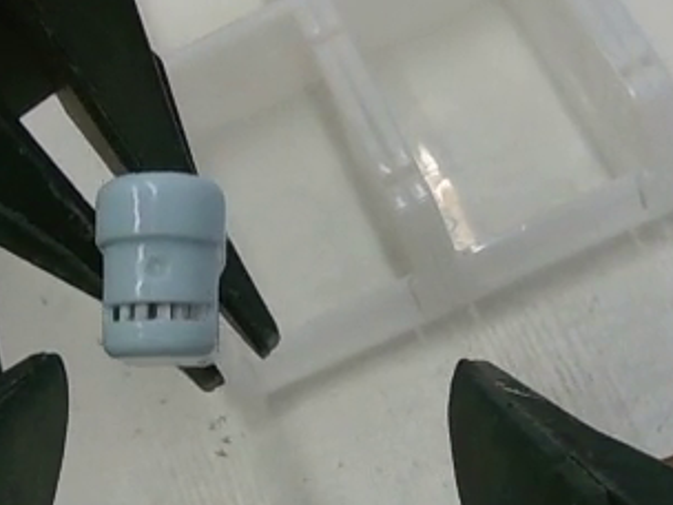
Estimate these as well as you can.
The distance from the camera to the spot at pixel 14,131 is 14 centimetres.
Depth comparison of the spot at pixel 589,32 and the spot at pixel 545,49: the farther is the spot at pixel 545,49.
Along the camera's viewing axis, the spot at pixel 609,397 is 44 centimetres out.
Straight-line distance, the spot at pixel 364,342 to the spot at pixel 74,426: 18 centimetres.
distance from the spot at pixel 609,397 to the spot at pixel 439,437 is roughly 9 centimetres
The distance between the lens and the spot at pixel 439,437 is 45 centimetres.
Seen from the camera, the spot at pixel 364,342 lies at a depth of 45 centimetres.
